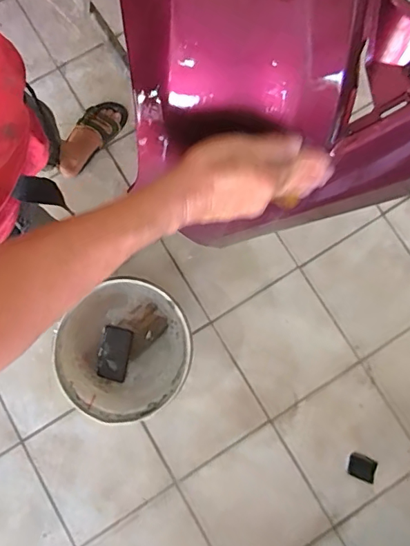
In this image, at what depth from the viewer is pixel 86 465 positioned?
4.283 ft

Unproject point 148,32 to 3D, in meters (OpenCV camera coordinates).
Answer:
(-0.050, -0.214, 0.387)

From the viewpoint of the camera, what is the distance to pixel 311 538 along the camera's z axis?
4.465ft

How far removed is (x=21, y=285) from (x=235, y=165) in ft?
0.67

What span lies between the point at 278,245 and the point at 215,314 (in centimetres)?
26.5

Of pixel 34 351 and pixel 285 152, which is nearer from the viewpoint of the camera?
pixel 285 152

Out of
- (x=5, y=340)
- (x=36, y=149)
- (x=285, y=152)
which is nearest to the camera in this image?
(x=5, y=340)

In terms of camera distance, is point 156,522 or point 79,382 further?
point 156,522

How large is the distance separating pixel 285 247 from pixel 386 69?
930 mm

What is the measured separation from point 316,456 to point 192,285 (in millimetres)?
537

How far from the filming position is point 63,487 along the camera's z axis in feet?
4.27

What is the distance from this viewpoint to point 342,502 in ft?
4.53

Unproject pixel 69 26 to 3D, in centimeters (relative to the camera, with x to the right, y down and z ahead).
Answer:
(-42.3, -77.1, 134.0)

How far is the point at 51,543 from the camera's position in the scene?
1.29m

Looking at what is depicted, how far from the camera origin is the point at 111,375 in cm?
118.1

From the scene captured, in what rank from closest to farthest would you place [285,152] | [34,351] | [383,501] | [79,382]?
[285,152]
[79,382]
[34,351]
[383,501]

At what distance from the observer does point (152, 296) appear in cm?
120.0

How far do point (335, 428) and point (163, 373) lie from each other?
502 millimetres

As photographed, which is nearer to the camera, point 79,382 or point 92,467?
point 79,382

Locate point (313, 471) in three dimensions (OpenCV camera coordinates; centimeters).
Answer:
(27.0, 49.1, 137.1)

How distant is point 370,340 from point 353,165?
99.0 cm

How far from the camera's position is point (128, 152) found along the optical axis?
4.429 feet

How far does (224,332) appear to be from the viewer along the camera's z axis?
1373 millimetres
